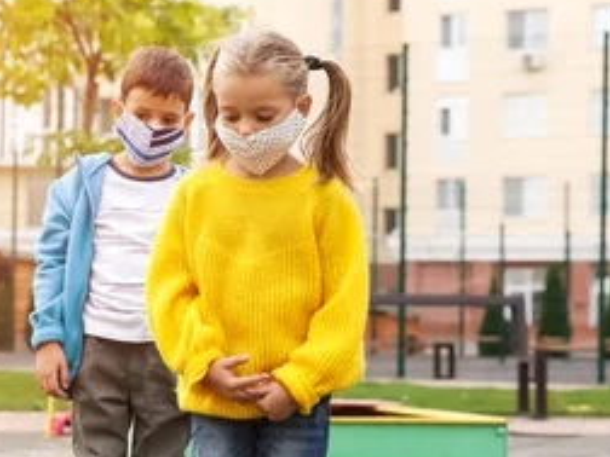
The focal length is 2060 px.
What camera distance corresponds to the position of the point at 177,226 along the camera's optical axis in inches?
175

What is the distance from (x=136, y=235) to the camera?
18.0 ft

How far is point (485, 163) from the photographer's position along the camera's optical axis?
49.7m

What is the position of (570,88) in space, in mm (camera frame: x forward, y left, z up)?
(34901, -4445, 2355)

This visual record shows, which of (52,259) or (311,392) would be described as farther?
(52,259)

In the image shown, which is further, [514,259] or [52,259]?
[514,259]

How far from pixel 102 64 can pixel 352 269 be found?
1463cm

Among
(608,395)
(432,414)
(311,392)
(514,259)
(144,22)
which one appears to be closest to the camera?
(311,392)

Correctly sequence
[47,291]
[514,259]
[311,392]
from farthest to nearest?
[514,259] → [47,291] → [311,392]

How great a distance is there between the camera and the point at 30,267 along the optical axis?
165 ft

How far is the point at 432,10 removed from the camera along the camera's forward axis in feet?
177

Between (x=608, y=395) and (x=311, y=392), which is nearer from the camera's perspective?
(x=311, y=392)

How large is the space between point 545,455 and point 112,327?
7.74 metres

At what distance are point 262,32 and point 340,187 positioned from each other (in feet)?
1.22

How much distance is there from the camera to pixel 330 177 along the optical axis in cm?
440

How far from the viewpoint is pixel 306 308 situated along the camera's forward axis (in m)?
4.36

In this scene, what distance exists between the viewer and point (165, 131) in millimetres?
5402

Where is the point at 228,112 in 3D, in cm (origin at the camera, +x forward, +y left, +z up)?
(430, 16, 24)

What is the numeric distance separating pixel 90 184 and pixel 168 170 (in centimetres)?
23

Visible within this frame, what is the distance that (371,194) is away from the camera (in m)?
42.2

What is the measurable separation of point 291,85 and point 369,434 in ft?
21.8

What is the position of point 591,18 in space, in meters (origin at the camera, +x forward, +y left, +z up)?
(51.42, -7.08, 5.20)

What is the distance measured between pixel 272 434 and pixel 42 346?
122 centimetres
